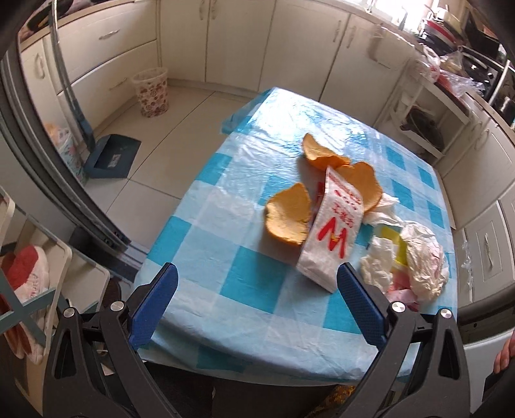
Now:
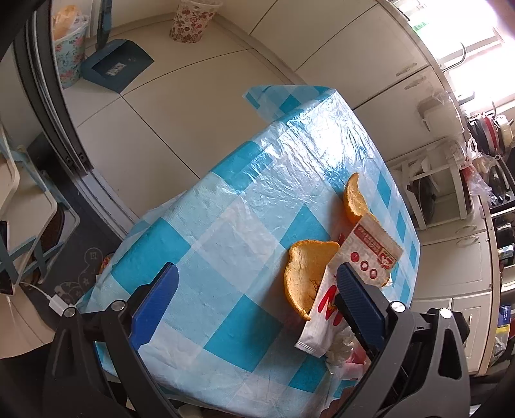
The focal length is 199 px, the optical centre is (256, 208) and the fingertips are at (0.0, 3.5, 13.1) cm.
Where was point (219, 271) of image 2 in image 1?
[215, 233]
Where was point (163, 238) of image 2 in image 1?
[173, 225]
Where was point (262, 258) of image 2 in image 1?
[246, 217]
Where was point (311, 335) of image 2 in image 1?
[312, 261]
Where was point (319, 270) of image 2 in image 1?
[301, 211]
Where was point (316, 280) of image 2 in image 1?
[303, 219]
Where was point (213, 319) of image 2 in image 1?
[220, 268]
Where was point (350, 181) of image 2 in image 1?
[305, 142]
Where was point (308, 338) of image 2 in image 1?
[310, 263]
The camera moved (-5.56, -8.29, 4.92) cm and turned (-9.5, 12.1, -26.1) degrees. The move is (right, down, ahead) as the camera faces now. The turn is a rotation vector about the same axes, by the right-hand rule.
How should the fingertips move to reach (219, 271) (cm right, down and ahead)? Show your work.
In image 1: (215, 233)
Lens distortion: small
Without the rotation = (215, 233) rotated by (9.5, -12.1, 26.1) degrees = (170, 169)
Parallax in y = 169 − 271 = -102 px
Pixels from centre = 169 − 208 = -39 px
Depth = (focal length × move down − pixels from centre × move ahead) ÷ parallax = (199 × (-8.29) − (-39) × 4.92) ÷ (-102) = (-1649.71 − (-191.88)) ÷ (-102) = -1457.83 ÷ (-102) = 14.3 cm
Right of the camera ≈ -2.8 cm
Down from the camera ≈ 4.7 cm
Offset = (right, down, depth) − fingertips = (-2.8, 4.7, 14.3) − (0.0, 3.5, 13.1) = (-2.8, 1.2, 1.2) cm
If I closed now, would that point be between the fingertips? maybe
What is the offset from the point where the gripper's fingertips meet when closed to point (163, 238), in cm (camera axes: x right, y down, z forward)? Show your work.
In image 1: (173, 225)
Lens distortion: small
Without the rotation = (173, 225) rotated by (9.5, -12.1, 26.1) degrees = (127, 139)
Parallax in y = 139 − 238 = -99 px
Pixels from centre = 139 − 208 = -69 px
Depth = (focal length × move down − pixels from centre × move ahead) ÷ parallax = (199 × (-8.29) − (-69) × 4.92) ÷ (-99) = (-1649.71 − (-339.48)) ÷ (-99) = -1310.23 ÷ (-99) = 13.2 cm
Right of the camera ≈ -6.8 cm
Down from the camera ≈ 2.2 cm
Offset = (right, down, depth) − fingertips = (-6.8, 2.2, 13.2) − (0.0, 3.5, 13.1) = (-6.8, -1.3, 0.1) cm
If I closed now, would that point be between the fingertips? no
